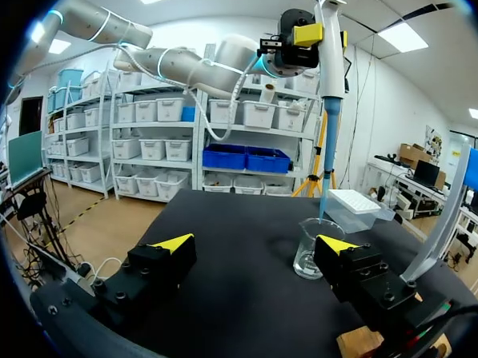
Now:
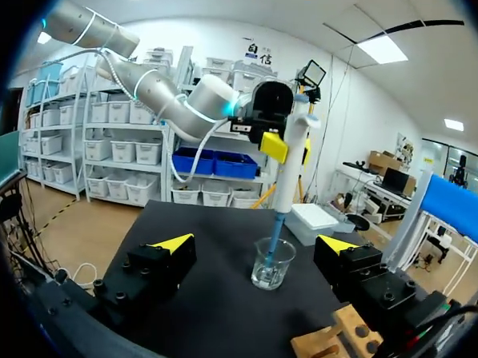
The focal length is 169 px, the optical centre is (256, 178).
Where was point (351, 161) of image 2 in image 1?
[383, 154]
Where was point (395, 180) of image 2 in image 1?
[427, 174]
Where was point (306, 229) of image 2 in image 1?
[347, 216]
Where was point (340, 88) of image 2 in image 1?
[366, 79]
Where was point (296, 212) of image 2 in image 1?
[337, 197]
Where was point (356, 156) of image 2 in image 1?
[387, 149]
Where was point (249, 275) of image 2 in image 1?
[290, 262]
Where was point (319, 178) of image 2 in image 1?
[352, 173]
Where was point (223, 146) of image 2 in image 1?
[255, 141]
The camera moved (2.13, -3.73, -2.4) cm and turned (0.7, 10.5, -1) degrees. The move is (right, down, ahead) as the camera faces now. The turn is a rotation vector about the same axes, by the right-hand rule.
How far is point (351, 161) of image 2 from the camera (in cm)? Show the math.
In image 1: (383, 154)
Lens distortion: too large to triangulate
Depth ≈ 270.0 cm
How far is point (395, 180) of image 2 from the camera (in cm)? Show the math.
In image 1: (427, 174)
Lens distortion: too large to triangulate
Depth ≈ 152.6 cm
